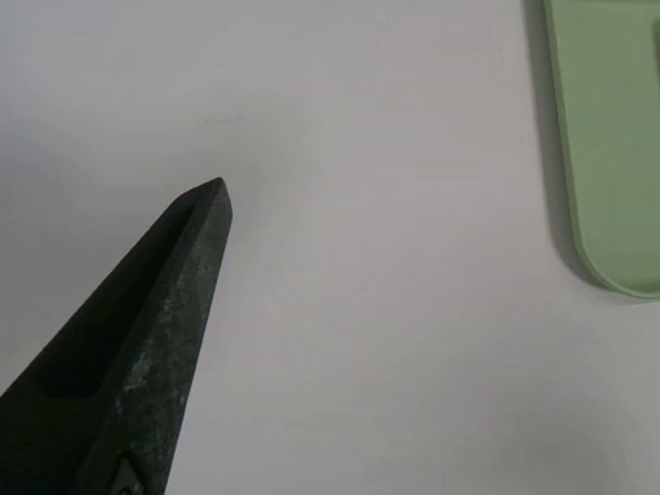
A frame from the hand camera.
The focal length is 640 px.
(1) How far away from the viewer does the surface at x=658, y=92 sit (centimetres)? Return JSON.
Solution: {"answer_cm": 29.3}
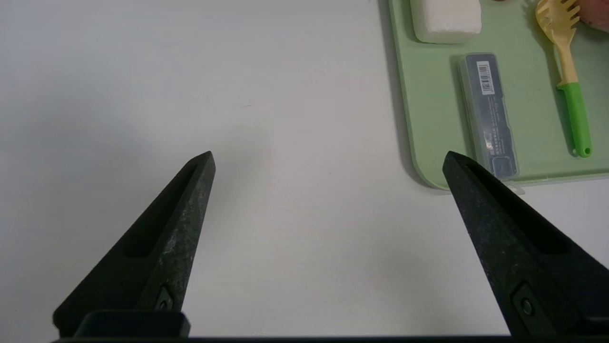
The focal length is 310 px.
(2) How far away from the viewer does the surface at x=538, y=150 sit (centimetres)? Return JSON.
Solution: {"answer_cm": 31.0}
